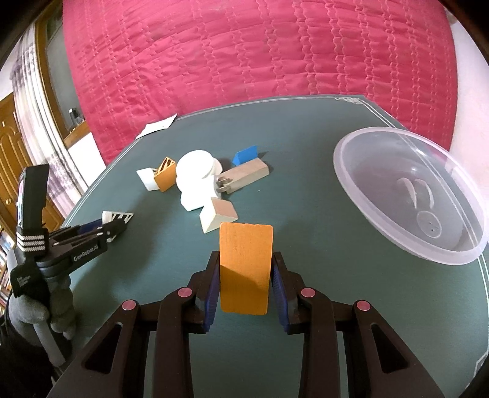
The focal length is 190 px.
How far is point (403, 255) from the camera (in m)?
0.12
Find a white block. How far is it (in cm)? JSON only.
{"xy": [216, 212], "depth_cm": 18.3}
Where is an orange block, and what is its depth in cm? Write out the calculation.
Pixel: (245, 245)
Edge pixels: (220, 267), (270, 270)
Size in the image = √((270 − 220)² + (270 − 267)²) = 50 px
Physical size ≈ 2.8 cm
Distance = focal length × physical size ÷ size in the image = 190 × 2.8 ÷ 50 = 10.6 cm
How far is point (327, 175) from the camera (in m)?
0.21
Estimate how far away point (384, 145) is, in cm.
20.8
